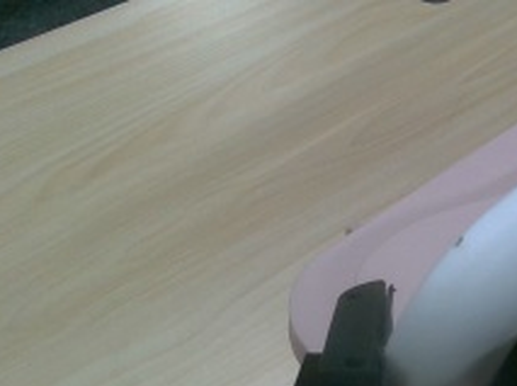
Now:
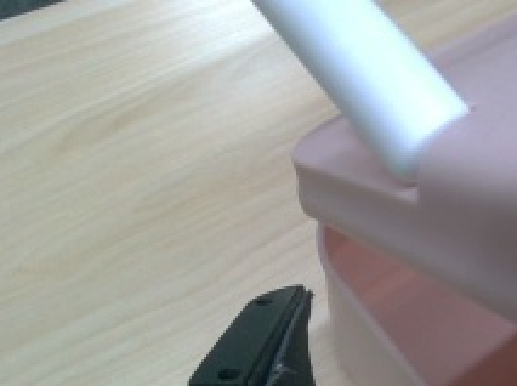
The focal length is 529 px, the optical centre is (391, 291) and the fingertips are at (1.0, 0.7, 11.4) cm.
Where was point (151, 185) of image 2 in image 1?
[135, 234]
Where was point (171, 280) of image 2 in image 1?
[160, 331]
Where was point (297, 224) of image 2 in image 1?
[286, 266]
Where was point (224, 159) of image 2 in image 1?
[209, 201]
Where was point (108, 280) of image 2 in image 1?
[96, 334]
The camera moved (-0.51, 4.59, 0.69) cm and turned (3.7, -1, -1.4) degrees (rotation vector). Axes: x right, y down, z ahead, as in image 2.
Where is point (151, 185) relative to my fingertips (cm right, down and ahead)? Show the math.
Same point in image 1: (135, 234)
Lens distortion: small
With the camera's turn undone = (135, 234) rotated by (-3.7, 1, 1.4) degrees = (149, 263)
Shift in y = 263 − 185 = 78 px
Pixels from centre = 263 − 291 = -28 px
Depth = (focal length × move down − pixels from centre × move ahead) ÷ shift = (529 × 4.59 − (-28) × 0.69) ÷ 78 = (2428.11 − (-19.32)) ÷ 78 = 2447.43 ÷ 78 = 31.4 cm
Right of the camera = (x − centre x) × depth ÷ focal length = (151 − 391) × 31.4 ÷ 529 = -14.2 cm
Down from the camera = (y − centre y) × depth ÷ focal length = (185 − 291) × 31.4 ÷ 529 = -6.3 cm
Offset = (right, down, depth) − fingertips = (-14.2, -6.3, 31.4) − (1.0, 0.7, 11.4) = (-15.2, -7.0, 20.0) cm
Would closing now pinch that exact spot? no
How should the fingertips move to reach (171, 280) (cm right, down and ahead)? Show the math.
Same point in image 1: (160, 331)
Lens distortion: small
With the camera's turn undone = (160, 331) rotated by (-3.7, 1, 1.4) degrees = (168, 360)
Shift in y = 360 − 280 = 80 px
Pixels from centre = 360 − 291 = 69 px
Depth = (focal length × move down − pixels from centre × move ahead) ÷ shift = (529 × 4.59 − 69 × 0.69) ÷ 80 = (2428.11 − 47.61) ÷ 80 = 2380.5 ÷ 80 = 29.8 cm
Right of the camera = (x − centre x) × depth ÷ focal length = (171 − 391) × 29.8 ÷ 529 = -12.4 cm
Down from the camera = (y − centre y) × depth ÷ focal length = (280 − 291) × 29.8 ÷ 529 = -0.6 cm
Offset = (right, down, depth) − fingertips = (-12.4, -0.6, 29.8) − (1.0, 0.7, 11.4) = (-13.4, -1.3, 18.4) cm
Would closing now pinch that exact spot? no
